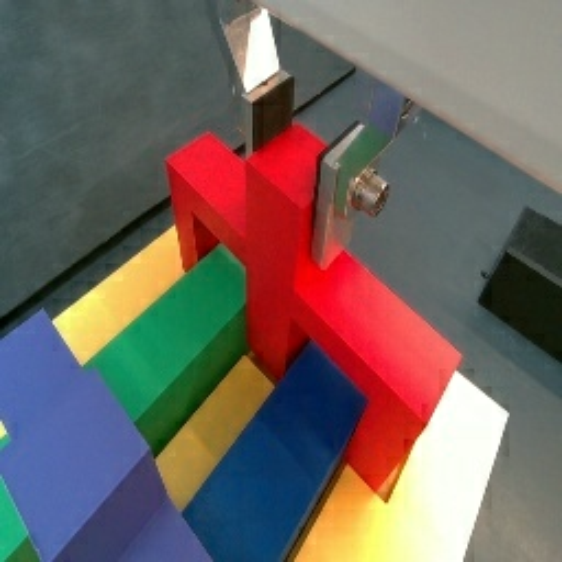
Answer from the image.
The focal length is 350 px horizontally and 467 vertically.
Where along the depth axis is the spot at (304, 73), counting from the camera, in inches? 18.3
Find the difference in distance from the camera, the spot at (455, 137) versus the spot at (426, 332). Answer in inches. 12.6
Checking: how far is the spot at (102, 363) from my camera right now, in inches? 6.4
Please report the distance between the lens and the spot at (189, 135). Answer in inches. 14.3
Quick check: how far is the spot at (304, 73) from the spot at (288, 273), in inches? 15.4
